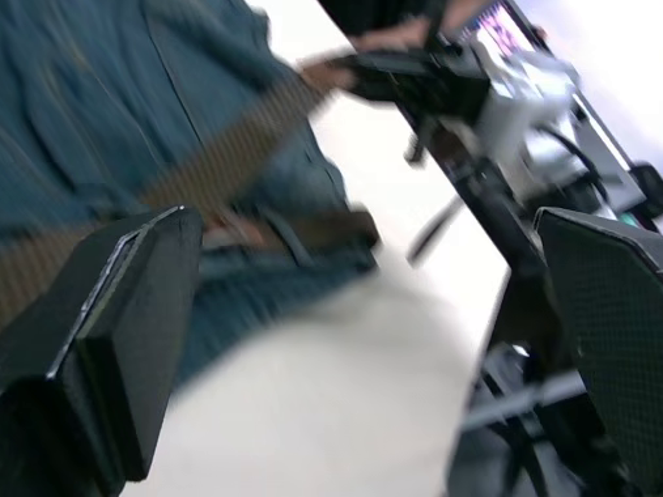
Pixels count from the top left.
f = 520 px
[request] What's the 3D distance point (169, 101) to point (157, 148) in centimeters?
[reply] 5.6 centimetres
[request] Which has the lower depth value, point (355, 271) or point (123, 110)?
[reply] Point (123, 110)
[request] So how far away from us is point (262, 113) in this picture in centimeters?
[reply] 30.1 centimetres
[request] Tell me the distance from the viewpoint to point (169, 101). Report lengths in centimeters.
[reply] 35.6 centimetres
